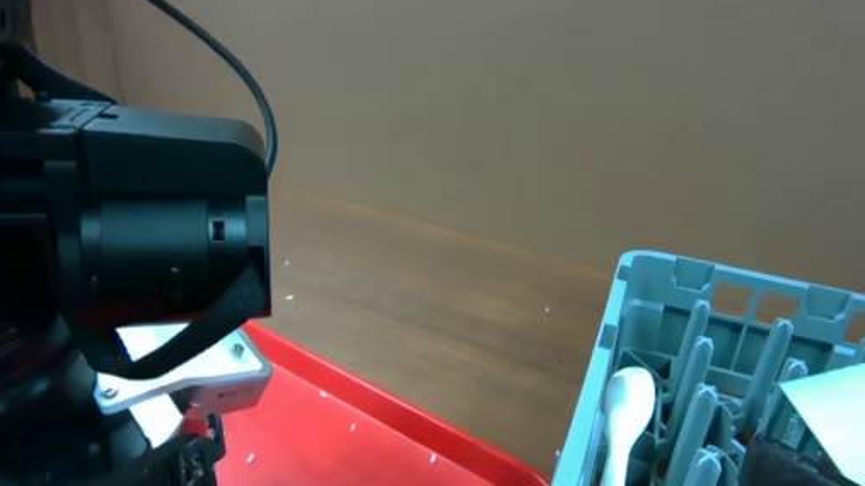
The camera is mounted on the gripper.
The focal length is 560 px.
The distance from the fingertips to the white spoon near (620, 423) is 23.4cm.
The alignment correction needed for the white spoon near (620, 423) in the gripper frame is 7.8cm right and 14.0cm down.
